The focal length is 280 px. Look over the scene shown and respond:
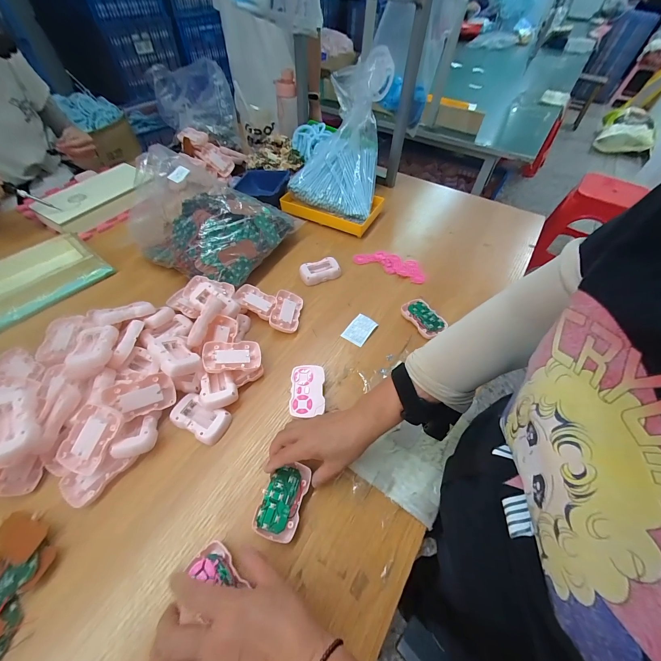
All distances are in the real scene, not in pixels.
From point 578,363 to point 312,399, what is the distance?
355 millimetres

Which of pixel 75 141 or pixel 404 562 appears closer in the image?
pixel 404 562

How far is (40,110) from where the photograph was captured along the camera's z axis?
83.8 cm

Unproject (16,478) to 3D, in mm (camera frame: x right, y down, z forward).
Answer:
(-421, 198, 378)

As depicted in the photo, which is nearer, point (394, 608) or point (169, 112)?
point (394, 608)

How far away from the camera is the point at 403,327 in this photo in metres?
0.582

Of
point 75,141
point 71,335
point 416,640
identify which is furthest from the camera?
point 75,141

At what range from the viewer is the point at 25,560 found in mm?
337

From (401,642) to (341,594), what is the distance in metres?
0.127

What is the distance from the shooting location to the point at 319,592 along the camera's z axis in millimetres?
335

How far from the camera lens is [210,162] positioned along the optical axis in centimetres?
88.5

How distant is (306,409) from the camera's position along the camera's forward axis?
44.5 cm

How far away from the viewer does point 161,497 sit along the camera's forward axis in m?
0.394

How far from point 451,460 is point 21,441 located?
537 millimetres

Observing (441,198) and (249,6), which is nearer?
(249,6)

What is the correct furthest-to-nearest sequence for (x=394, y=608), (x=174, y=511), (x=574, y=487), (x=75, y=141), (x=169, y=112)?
1. (x=169, y=112)
2. (x=75, y=141)
3. (x=174, y=511)
4. (x=394, y=608)
5. (x=574, y=487)

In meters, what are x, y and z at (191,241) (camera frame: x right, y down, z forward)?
(-0.284, -0.182, 0.576)

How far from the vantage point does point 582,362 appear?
152 millimetres

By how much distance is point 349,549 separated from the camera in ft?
1.185

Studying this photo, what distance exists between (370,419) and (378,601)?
0.683ft

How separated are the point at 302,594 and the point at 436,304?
53.1cm

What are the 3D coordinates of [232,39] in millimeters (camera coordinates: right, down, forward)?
(-372, -1111, 1076)

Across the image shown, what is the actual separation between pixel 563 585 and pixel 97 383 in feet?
1.814
